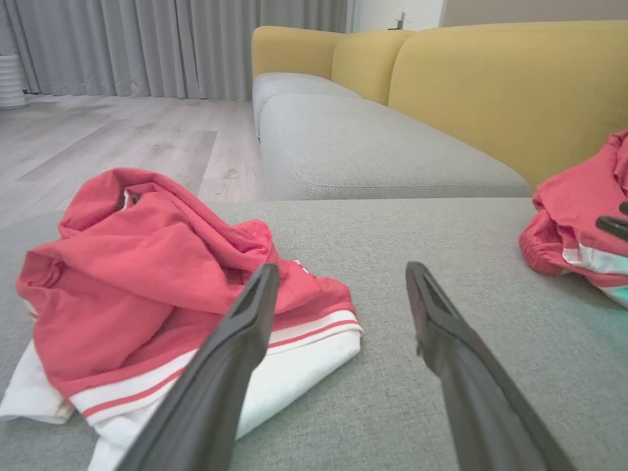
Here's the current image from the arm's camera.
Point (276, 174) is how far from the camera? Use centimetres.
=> Roughly 76.2 centimetres.
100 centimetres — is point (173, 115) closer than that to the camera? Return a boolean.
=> False
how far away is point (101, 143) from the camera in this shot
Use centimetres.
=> Depth: 185.5 centimetres.
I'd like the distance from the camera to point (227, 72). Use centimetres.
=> Looks like 328.9 centimetres.
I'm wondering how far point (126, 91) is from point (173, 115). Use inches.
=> 40.3 inches or so.
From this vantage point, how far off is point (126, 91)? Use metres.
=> Roughly 3.206 metres.
